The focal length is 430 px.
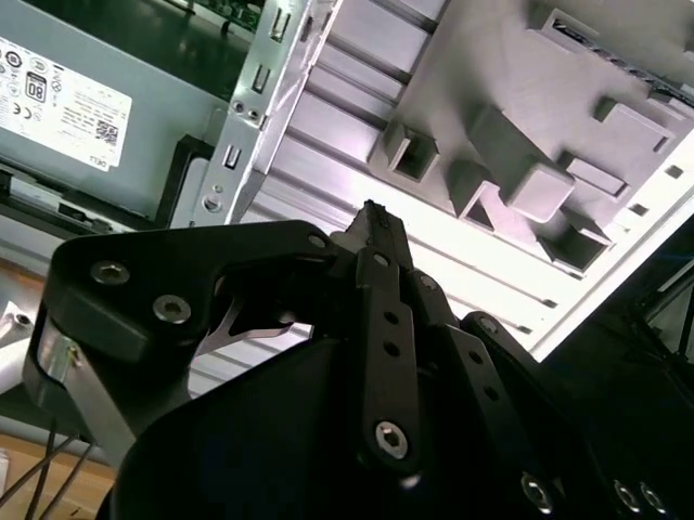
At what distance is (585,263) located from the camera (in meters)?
0.363

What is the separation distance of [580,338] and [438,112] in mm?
1299

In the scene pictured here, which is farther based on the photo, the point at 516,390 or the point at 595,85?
the point at 595,85

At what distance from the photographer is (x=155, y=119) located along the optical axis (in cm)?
20.0

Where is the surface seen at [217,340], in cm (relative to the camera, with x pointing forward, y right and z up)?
(9.9, -3.0, -2.0)

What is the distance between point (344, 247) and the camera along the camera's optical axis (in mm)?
132

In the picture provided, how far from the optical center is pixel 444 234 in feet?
1.314

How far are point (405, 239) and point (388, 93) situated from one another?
0.228 meters

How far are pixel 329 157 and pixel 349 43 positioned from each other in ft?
0.296

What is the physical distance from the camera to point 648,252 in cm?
40.1

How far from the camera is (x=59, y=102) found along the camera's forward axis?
19.9 centimetres

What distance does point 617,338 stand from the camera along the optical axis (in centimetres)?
130.1

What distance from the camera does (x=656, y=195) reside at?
37.1 cm

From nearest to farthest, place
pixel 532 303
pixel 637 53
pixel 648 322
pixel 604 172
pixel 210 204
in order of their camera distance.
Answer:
1. pixel 210 204
2. pixel 637 53
3. pixel 604 172
4. pixel 532 303
5. pixel 648 322

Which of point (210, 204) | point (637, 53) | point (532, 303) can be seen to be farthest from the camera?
point (532, 303)

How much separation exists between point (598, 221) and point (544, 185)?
0.203 metres

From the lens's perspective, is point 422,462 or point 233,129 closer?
point 422,462

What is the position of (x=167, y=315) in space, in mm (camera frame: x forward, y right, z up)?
(75, -31, -10)

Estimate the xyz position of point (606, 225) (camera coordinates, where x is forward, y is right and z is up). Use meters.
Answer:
(0.388, 0.238, 0.028)

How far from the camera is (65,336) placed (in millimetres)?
76

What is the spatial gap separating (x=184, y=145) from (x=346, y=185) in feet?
0.653

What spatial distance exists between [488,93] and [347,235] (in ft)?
0.801

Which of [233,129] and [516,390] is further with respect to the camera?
[233,129]
